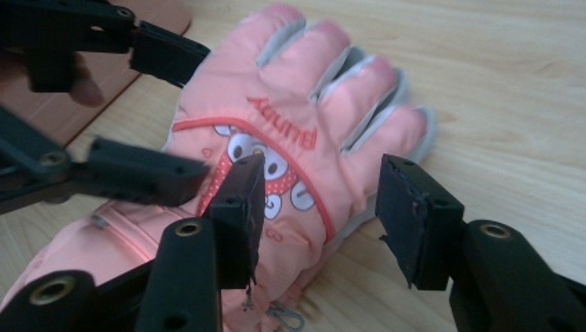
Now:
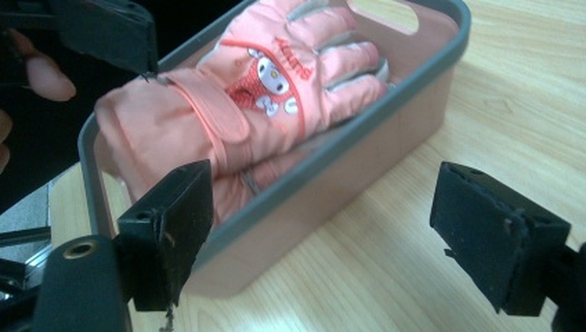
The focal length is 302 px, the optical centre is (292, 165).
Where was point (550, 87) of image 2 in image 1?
out of view
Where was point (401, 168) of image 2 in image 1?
hidden
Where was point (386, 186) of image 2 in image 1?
hidden
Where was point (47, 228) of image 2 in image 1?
out of view
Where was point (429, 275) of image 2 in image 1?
[171, 109]
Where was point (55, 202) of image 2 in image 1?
out of view
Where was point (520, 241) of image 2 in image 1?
on the gripper
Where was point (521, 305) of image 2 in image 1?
on the gripper
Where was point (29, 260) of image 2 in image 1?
out of view
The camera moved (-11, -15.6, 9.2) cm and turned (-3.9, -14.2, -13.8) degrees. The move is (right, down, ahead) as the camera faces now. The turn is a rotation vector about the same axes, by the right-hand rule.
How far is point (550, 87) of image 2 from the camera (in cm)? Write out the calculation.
Match in image 1: out of view, so can't triangulate
Depth by eye ≈ 22.9 cm
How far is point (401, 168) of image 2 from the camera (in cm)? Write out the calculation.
Match in image 1: hidden, so can't triangulate
Depth by eye ≈ 23.5 cm
